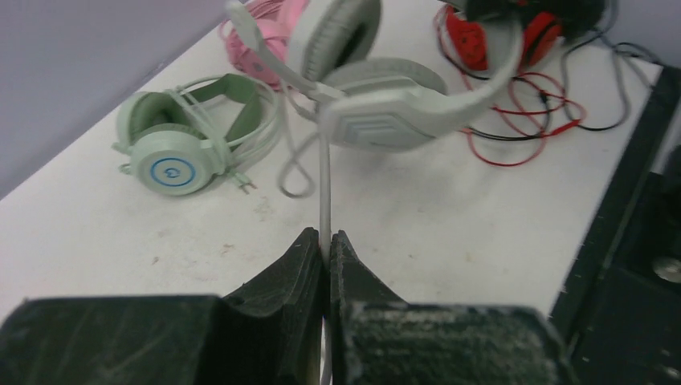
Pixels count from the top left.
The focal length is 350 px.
The photo places the surface at [615, 256] at a depth of 393 millimetres.
distance from the surface at [614, 103] to the surface at [40, 287] is roughly 822 millimetres
Looking through the camera, the surface at [40, 287] is about 443 millimetres away.
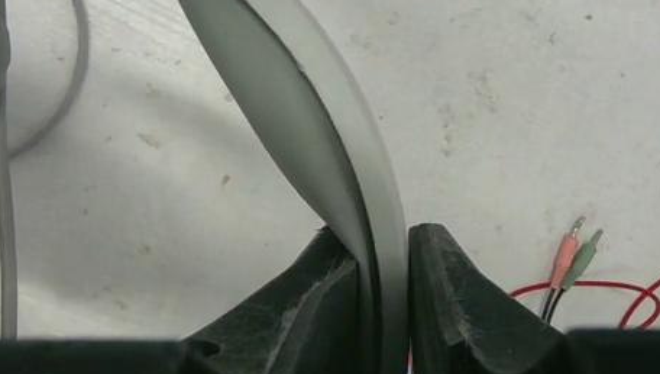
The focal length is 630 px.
The photo places the surface at [485, 289] at a depth of 95 millimetres.
distance from the surface at [113, 308] to the surface at [475, 219] is roughly 199 millimetres
Looking through the camera, the surface at [456, 92] is about 354 millimetres away.
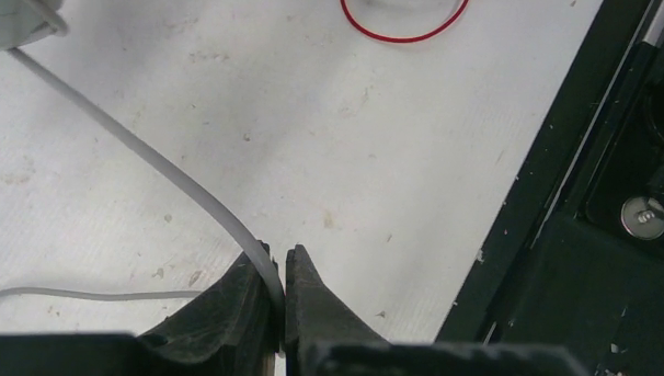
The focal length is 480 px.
The photo places the surface at [114, 25] at a depth of 343 millimetres.
distance from the surface at [114, 25] to the surface at [371, 151] is roughly 213 millimetres
Looking through the camera, the surface at [415, 29] is about 356 millimetres away.
